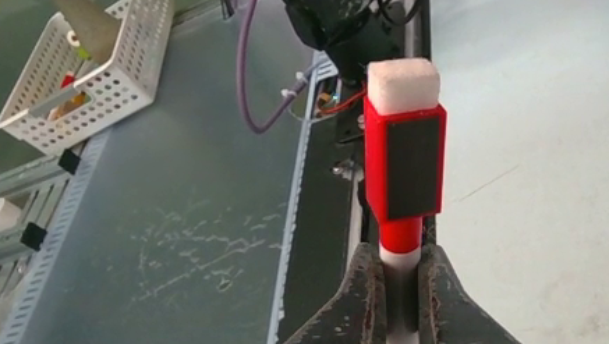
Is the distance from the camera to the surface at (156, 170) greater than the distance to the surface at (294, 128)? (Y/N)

Y

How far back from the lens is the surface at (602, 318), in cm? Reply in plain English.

The distance from the camera to the surface at (602, 318) is 35.2 cm.

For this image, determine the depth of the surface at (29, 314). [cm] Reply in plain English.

The surface at (29, 314) sits 71.6 cm from the camera.

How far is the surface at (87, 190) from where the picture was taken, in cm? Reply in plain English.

The camera sees the surface at (87, 190) at a depth of 82.1 cm.

